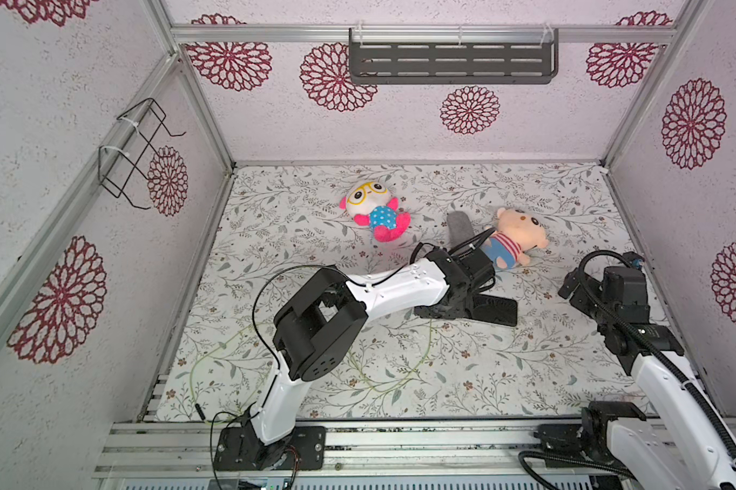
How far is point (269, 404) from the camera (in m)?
0.590
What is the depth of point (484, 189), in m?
1.177
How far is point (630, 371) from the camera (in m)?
0.585
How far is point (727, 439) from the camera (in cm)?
45.2
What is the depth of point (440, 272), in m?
0.642
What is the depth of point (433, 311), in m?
0.791
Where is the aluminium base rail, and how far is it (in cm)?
(388, 451), 76.6 cm
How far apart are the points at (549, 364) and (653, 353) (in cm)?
33.1
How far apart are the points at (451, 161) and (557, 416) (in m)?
0.749
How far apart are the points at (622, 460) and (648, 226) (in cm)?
67.6
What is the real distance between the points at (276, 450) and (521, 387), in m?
0.486
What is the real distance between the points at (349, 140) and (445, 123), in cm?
29.3
